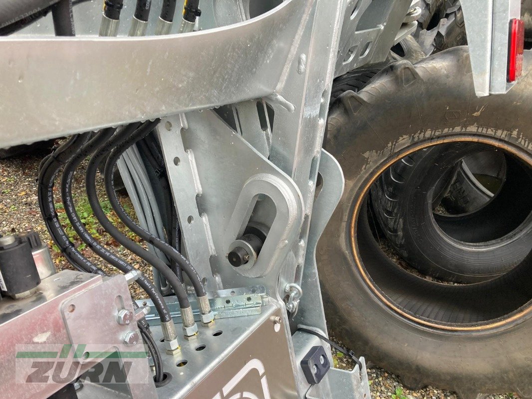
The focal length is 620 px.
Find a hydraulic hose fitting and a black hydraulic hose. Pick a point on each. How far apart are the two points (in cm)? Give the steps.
Hydraulic hose fitting: at (188, 323), depth ≈ 114.5 cm
Black hydraulic hose: at (88, 236), depth ≈ 114.7 cm
Difference in the image plane ≈ 24.7 cm
Depth difference = 114.7 − 114.5 = 0.2 cm
Distance = √(difference in the image plane² + depth difference²) = √(24.7² + 0.2²) = 24.7 cm
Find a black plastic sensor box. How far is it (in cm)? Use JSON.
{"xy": [315, 365], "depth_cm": 130.4}
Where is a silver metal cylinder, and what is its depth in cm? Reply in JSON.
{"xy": [43, 262], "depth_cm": 88.0}
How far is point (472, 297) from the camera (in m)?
1.735
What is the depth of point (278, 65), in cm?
111.6
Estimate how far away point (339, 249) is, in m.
1.488
